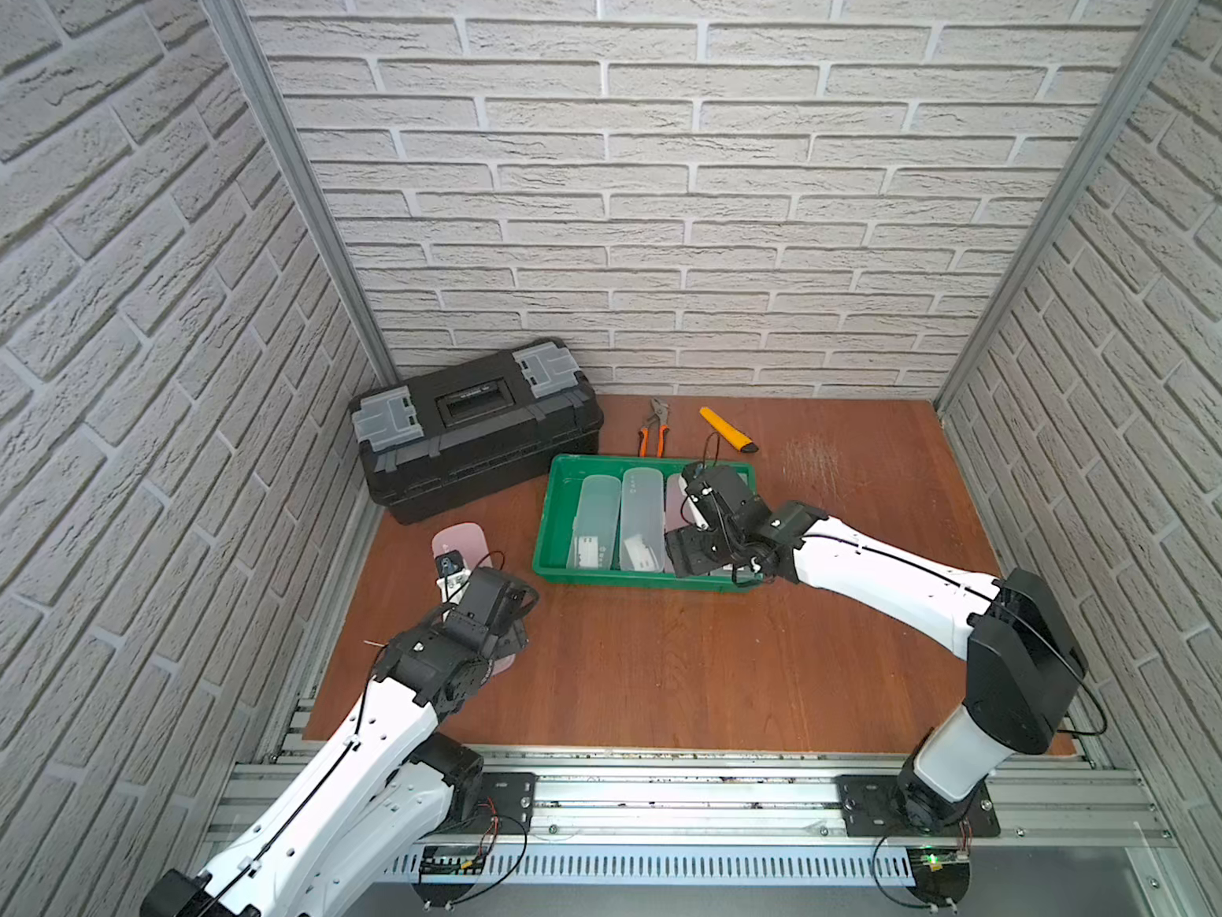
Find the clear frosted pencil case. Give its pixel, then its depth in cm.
(591, 546), 98.4 cm
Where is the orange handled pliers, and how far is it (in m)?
(661, 410), 1.205 m
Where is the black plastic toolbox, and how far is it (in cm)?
(423, 441), 92.8 cm
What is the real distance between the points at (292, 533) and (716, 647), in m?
0.692
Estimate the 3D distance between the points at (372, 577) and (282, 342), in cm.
40.7
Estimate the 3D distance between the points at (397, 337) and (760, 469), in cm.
77.7
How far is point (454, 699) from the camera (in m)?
0.542
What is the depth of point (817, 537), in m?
0.577
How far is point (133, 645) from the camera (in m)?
0.617
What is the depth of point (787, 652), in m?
0.893
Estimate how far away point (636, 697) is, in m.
0.848
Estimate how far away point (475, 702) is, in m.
0.842
